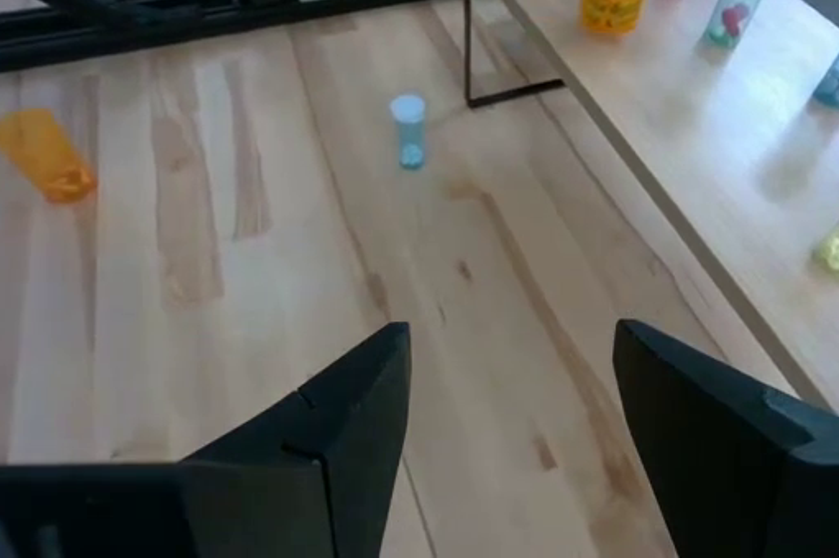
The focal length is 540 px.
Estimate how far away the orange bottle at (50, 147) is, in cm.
40.7
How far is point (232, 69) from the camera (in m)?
0.532
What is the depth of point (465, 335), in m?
0.375
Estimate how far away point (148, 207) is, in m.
0.428
